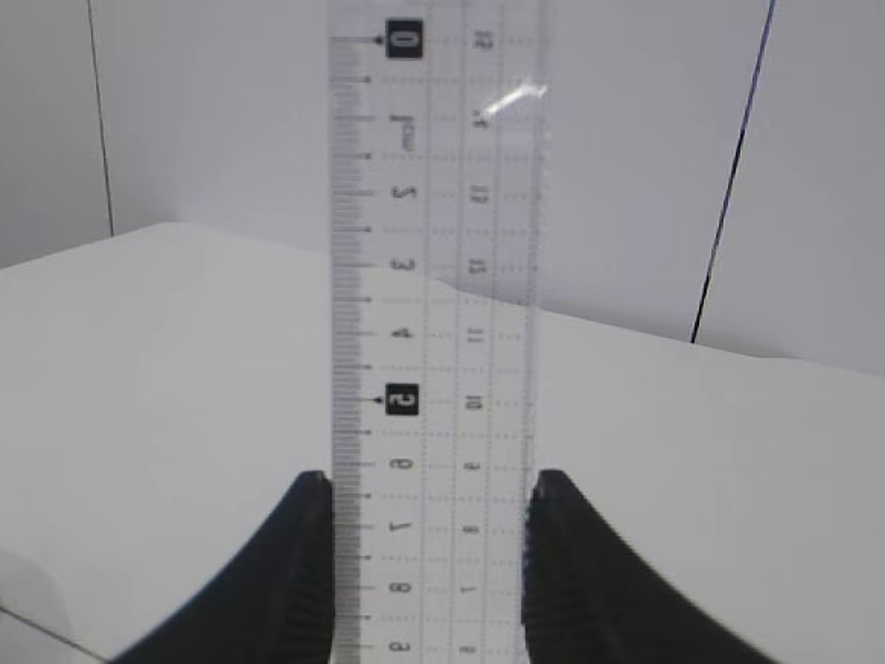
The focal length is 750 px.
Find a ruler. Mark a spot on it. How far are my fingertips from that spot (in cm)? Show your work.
Where the fingertips would meet: at (426, 493), depth ≈ 12.1 cm
Ruler: at (436, 79), depth ≈ 10.5 cm
Ahead = object depth − fingertip depth = 10.5 − 12.1 = -1.6 cm
Right of the fingertips ≈ 0.2 cm
Down from the fingertips ≈ -6.2 cm
Distance = √(ahead² + right² + down²) = √((-1.6)² + 0.2² + (-6.2)²) = 6.4 cm
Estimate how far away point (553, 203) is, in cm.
78.5
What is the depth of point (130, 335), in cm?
67.4
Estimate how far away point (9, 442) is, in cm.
50.8
